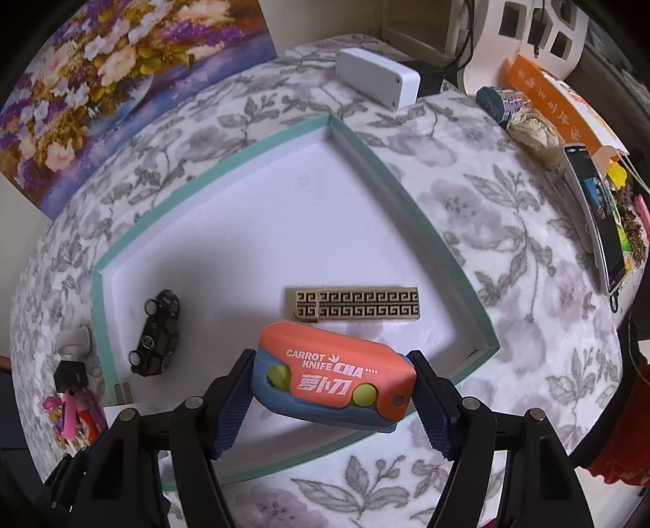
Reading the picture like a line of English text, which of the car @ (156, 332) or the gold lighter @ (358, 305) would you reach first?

the car

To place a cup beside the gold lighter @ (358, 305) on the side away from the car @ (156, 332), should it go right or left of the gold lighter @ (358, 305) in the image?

right

